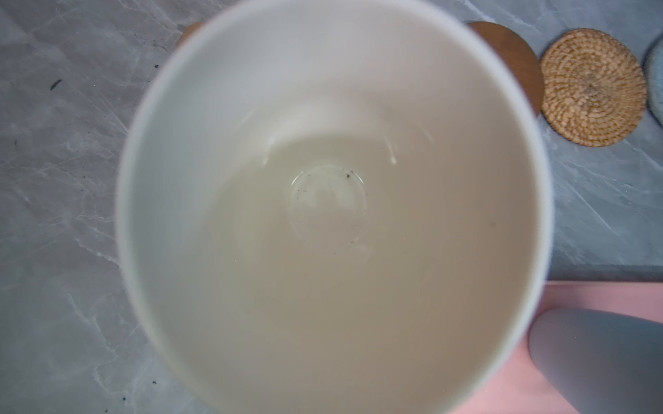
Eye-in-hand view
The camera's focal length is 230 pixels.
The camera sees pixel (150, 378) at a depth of 194 millimetres.
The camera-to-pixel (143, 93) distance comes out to 210 millimetres.
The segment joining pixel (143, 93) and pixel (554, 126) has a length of 380 millimetres.
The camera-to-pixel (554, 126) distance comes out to 217 millimetres.
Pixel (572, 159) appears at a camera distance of 220 millimetres.
